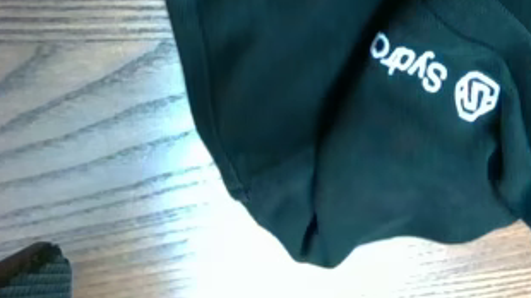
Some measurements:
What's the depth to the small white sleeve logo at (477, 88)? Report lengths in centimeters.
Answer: Roughly 17.8 cm
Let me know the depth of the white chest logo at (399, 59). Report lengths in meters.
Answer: Roughly 0.171 m
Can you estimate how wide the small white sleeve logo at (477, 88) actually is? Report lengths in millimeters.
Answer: Roughly 14 mm
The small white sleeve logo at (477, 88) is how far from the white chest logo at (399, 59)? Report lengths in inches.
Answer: Roughly 1.1 in
